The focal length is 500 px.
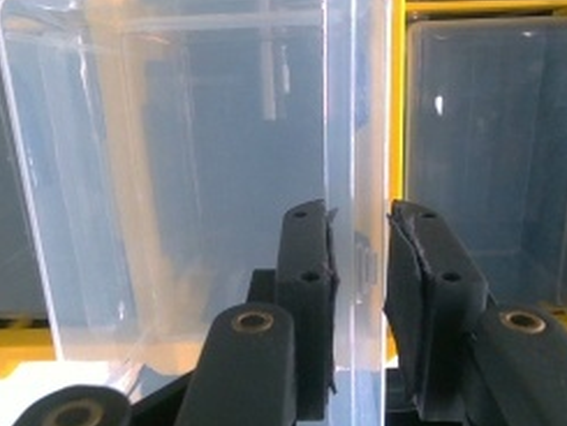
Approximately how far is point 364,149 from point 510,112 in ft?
0.398

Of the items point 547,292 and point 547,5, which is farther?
point 547,292

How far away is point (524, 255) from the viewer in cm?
20.6

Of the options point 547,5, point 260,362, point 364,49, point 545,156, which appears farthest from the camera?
point 545,156

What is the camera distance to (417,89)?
0.186 meters

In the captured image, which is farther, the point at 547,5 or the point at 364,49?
the point at 547,5

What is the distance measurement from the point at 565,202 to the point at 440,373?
148mm

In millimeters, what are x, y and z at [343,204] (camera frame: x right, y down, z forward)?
(12, -2, 98)

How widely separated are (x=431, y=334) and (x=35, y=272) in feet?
0.595

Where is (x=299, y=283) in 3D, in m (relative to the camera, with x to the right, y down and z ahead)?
(0.003, 0.011, 0.079)

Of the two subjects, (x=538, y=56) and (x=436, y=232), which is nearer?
(x=436, y=232)

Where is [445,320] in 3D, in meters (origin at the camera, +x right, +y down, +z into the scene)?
(0.026, 0.017, 0.077)

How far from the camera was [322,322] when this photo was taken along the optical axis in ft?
0.261

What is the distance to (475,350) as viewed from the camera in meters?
0.071

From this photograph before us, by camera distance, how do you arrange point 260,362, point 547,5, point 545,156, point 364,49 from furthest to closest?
point 545,156 > point 547,5 > point 364,49 > point 260,362

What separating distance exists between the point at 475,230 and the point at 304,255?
0.140m

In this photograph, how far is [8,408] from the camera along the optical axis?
29.6 centimetres

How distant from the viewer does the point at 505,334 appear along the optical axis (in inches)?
2.66

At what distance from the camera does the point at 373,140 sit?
9.4 centimetres

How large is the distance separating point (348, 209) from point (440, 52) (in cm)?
11.2

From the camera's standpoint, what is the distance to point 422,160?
0.193m

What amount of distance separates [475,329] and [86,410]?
0.054 meters

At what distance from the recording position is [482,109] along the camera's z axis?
0.620ft
